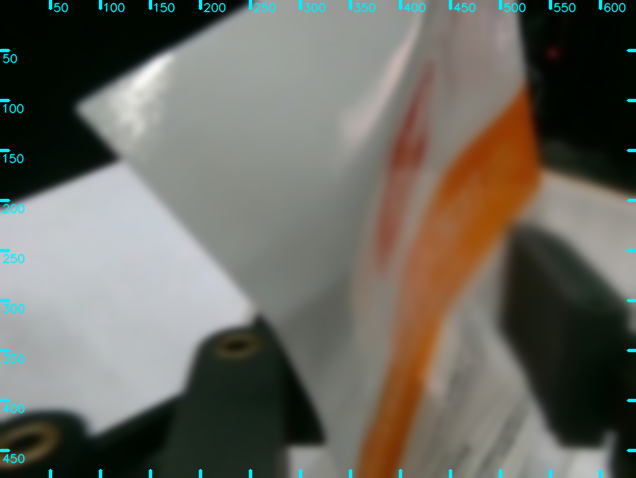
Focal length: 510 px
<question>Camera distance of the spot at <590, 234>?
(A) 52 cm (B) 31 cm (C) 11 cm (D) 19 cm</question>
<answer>(D)</answer>
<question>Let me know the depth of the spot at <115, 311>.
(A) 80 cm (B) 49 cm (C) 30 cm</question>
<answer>(C)</answer>
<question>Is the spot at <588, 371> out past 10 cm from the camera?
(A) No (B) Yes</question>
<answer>(A)</answer>
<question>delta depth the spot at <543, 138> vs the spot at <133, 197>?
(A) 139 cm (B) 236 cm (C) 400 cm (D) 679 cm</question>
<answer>(A)</answer>
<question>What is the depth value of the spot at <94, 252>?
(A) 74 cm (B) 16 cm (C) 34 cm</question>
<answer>(C)</answer>
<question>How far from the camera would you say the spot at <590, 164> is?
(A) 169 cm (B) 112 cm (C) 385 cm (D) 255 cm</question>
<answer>(A)</answer>
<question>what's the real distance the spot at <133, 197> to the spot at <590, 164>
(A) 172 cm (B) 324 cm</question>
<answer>(A)</answer>
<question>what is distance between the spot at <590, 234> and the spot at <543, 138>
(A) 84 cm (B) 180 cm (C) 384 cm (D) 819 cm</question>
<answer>(B)</answer>
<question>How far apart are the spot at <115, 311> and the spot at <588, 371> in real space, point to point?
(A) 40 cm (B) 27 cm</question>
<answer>(B)</answer>
